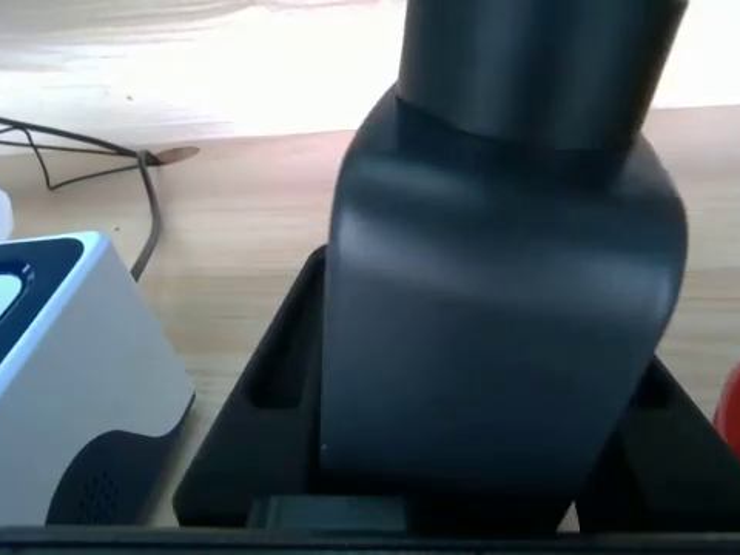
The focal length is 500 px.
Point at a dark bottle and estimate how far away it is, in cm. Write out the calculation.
Location: (507, 247)
Edges: (330, 239), (685, 251)
Span in pixels = √((685 − 330)² + (251 − 239)²) = 355 px
Real span ≈ 3.8 cm
Distance from the camera = focal length × real span ÷ span in pixels = 500 × 3.8 ÷ 355 = 5.4 cm
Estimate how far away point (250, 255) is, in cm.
26.5
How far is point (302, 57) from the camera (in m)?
0.405
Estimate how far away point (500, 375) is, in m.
0.062
